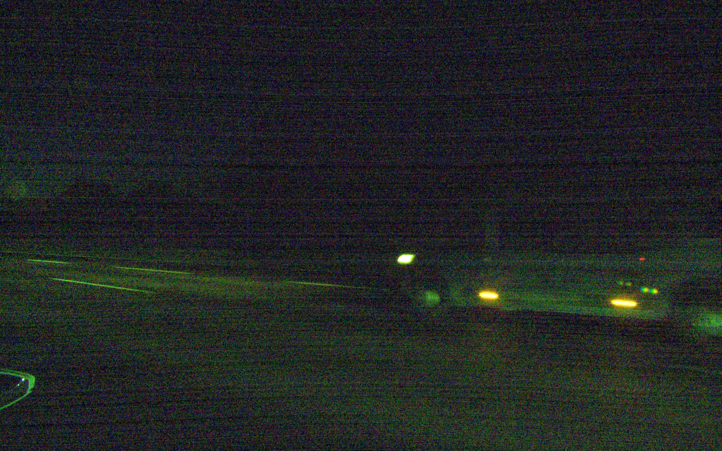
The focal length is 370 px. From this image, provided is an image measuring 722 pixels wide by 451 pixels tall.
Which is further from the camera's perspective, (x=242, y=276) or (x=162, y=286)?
(x=242, y=276)

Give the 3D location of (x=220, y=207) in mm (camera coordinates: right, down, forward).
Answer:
(-9577, -1607, 25047)

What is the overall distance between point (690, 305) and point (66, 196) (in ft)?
191

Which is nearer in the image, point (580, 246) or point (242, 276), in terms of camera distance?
point (580, 246)

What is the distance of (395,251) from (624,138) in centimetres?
1102

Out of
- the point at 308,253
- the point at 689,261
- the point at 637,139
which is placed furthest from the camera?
the point at 308,253

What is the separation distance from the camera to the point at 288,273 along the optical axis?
15483mm

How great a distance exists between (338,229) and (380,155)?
693cm

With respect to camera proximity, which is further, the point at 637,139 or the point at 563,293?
the point at 637,139

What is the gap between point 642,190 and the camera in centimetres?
536

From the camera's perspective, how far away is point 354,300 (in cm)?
886

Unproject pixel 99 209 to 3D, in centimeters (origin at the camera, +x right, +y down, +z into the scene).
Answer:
(-2690, -229, 3793)

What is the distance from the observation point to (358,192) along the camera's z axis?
19.8 meters

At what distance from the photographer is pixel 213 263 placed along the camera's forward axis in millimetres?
21227

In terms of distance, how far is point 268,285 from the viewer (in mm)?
11750

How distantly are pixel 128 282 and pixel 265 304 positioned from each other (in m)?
6.84

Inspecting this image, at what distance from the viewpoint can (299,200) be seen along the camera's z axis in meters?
21.1

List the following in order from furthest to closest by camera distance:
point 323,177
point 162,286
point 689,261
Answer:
1. point 323,177
2. point 162,286
3. point 689,261

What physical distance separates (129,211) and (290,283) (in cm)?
3233

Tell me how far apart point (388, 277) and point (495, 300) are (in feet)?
26.7

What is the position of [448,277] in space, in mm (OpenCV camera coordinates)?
(1611, 805, 6857)

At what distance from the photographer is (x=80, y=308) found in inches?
308

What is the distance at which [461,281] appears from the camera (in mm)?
6664
